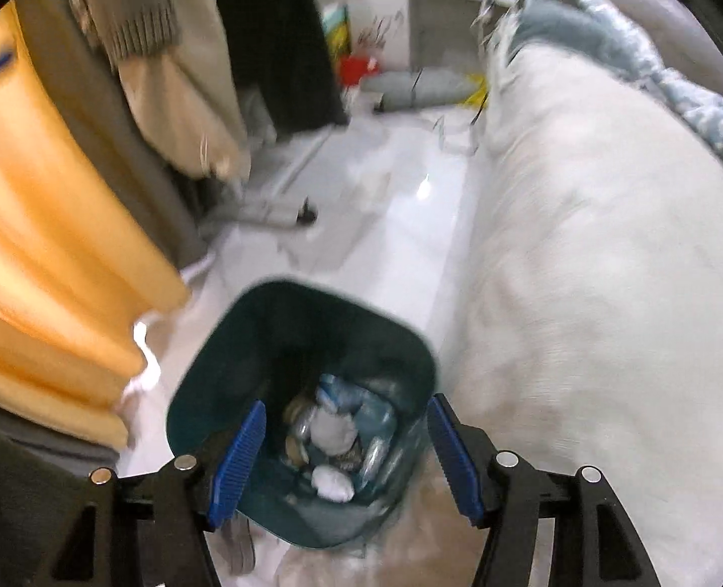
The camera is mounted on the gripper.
How far is the surface at (184, 418) from where the picture was taken? approx. 25.3cm
Tell me whether the surface at (386, 144) is closer to the camera than the trash bin located at (226, 382). Answer yes or no. (Use skip if it's out of view.) no
